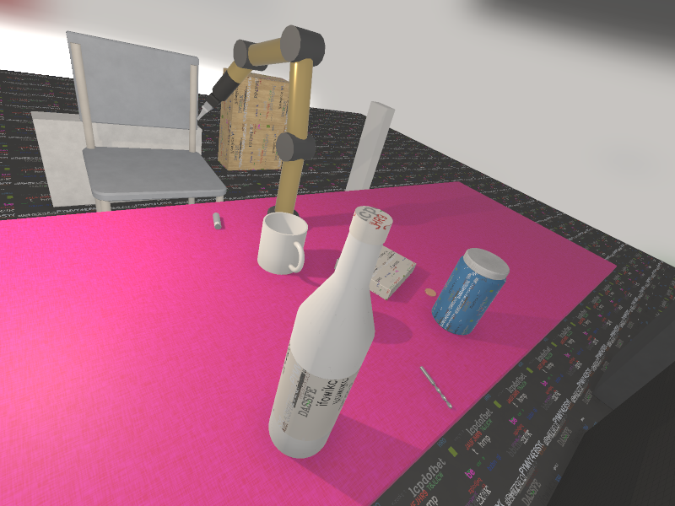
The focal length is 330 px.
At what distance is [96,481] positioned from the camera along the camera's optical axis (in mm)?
316

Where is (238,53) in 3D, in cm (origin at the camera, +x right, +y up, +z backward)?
(-23.4, 47.0, -77.5)

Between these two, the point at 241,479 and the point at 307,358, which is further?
the point at 241,479

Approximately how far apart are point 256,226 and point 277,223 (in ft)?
0.389

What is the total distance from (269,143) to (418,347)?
2430 mm

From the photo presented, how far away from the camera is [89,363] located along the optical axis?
1.338ft

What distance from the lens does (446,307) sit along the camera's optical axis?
0.612 metres

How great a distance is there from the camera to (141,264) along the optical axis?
570 mm

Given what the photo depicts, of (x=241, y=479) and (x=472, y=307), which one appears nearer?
(x=241, y=479)

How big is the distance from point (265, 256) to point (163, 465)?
361 mm

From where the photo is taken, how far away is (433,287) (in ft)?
2.444

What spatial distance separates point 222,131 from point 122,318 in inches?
92.59

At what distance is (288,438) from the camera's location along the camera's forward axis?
36.0 centimetres

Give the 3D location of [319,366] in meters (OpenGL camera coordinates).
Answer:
(-0.016, -0.100, -0.291)

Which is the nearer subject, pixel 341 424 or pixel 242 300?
pixel 341 424

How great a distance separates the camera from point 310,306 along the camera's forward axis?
0.951 feet

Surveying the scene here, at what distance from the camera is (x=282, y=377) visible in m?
0.343

